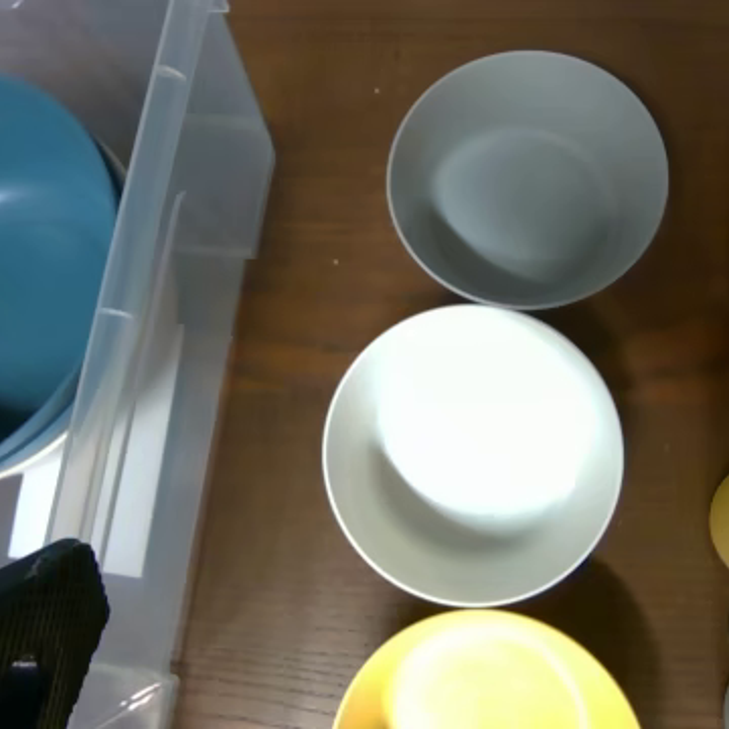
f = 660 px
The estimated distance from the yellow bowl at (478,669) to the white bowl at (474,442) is 3.9 in.
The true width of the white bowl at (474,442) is 4.7 in.
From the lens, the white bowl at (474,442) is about 12.0 in away.
